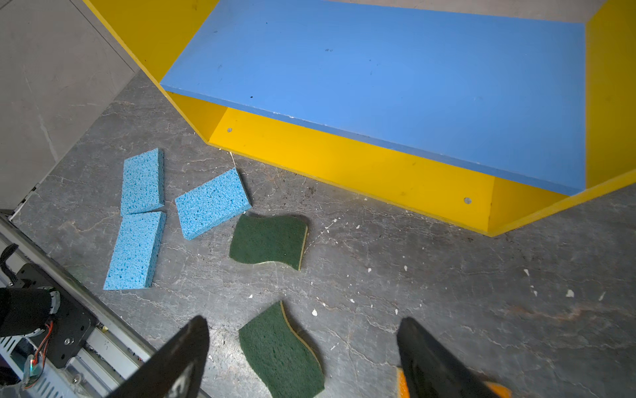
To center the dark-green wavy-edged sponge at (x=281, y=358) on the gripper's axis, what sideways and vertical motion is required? left: 3.3 centimeters and down: 20.8 centimeters
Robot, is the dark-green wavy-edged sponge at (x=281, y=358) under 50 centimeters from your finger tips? yes
